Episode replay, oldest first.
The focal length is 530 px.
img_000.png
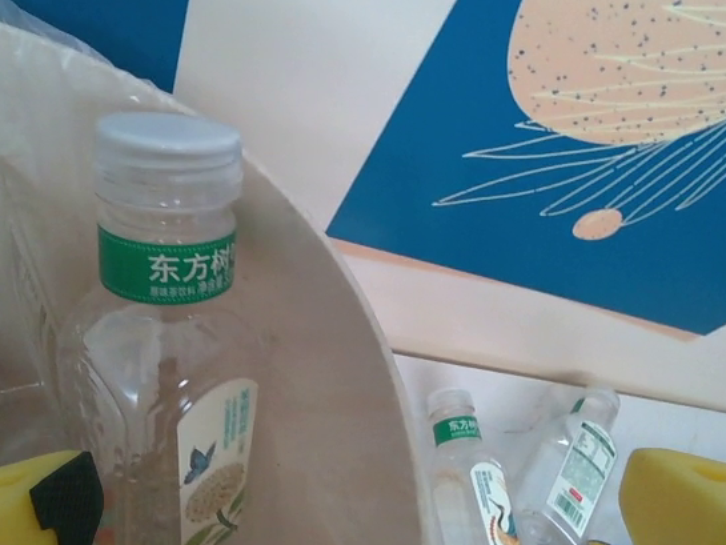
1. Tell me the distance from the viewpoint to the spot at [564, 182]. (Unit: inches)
14.4 in
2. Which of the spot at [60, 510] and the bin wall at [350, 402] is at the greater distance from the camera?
The bin wall at [350, 402]
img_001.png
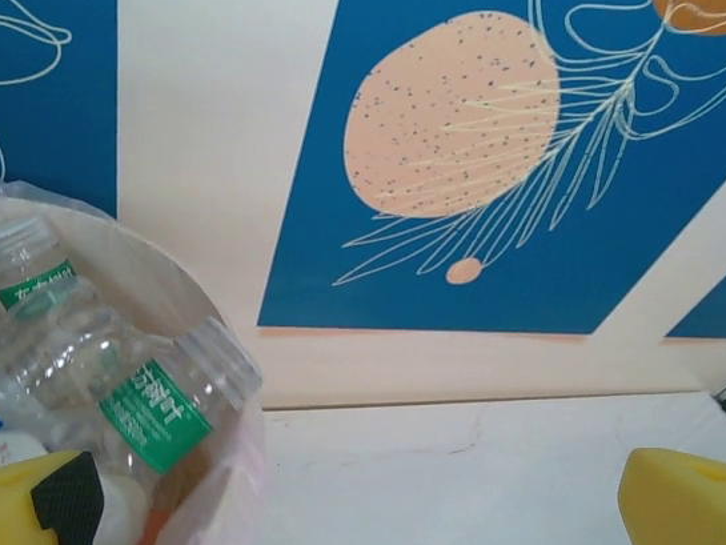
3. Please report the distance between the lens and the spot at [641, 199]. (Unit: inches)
19.8 in
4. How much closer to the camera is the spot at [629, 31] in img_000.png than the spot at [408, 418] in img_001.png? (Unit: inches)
13.8 in
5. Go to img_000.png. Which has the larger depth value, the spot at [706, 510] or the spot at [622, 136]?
The spot at [622, 136]
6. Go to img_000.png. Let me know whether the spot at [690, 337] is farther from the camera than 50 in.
No
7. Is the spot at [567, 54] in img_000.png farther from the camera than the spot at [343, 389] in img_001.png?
No
